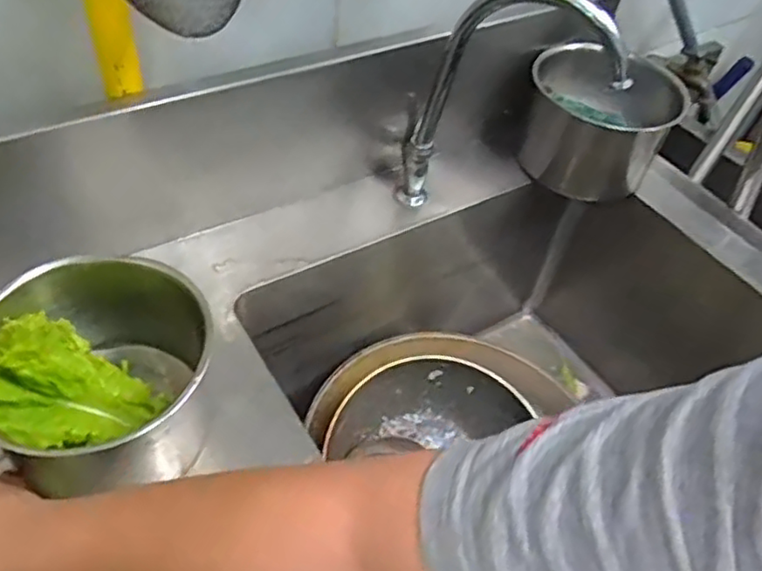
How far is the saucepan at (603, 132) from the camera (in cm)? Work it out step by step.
Edges: (529, 114), (686, 114)
Physical size ≈ 19.5 cm
Size in the image = 686 − 529 = 157 px
Focal length ≈ 660 px
Distance = focal length × physical size ÷ size in the image = 660 × 19.5 ÷ 157 = 82.0 cm
